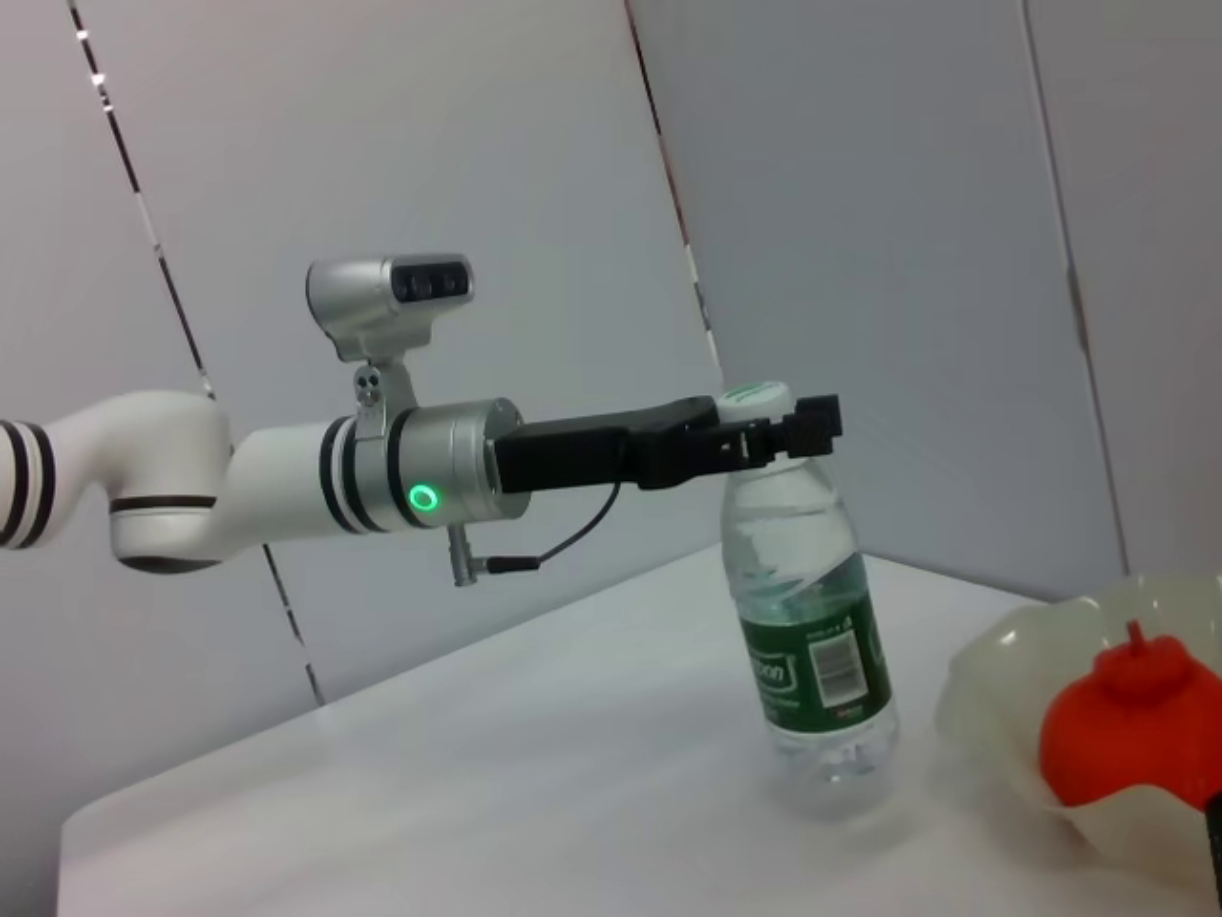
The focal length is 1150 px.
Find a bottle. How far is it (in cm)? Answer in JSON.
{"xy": [795, 568], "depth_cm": 51.2}
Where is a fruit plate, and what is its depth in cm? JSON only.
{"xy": [1041, 648], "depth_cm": 58.0}
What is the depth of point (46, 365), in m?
0.804
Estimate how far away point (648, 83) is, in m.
0.954
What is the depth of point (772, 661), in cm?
52.7
